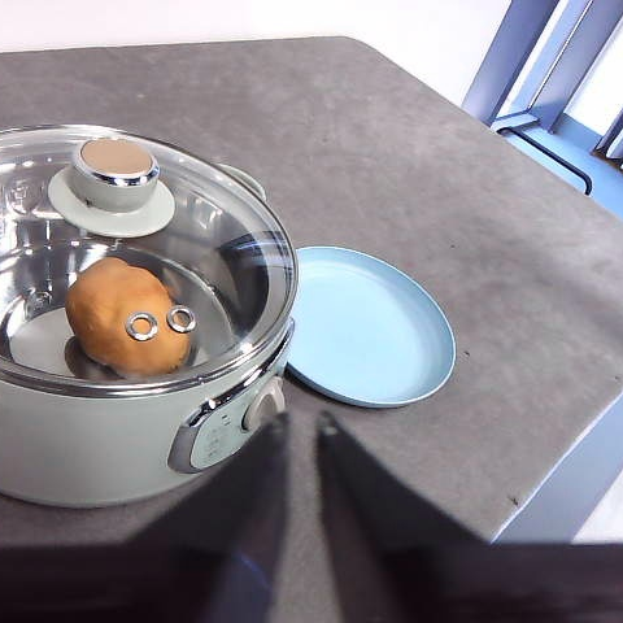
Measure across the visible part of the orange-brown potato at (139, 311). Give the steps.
Real size ~ 6.9 cm
Opposite edges: (92, 360), (166, 285)
Size in pixels = sqrt((166 - 92)**2 + (360 - 285)**2) = 105 px
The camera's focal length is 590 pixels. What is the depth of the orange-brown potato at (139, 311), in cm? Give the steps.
Depth = focal length * real size / size in pixels = 590 * 6.9 / 105 = 38.8 cm
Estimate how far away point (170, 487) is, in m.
0.377
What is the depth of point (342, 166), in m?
0.798
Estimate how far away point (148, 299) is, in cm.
38.8
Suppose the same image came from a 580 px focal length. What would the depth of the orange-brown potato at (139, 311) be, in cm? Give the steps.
Depth = focal length * real size / size in pixels = 580 * 6.9 / 105 = 38.1 cm
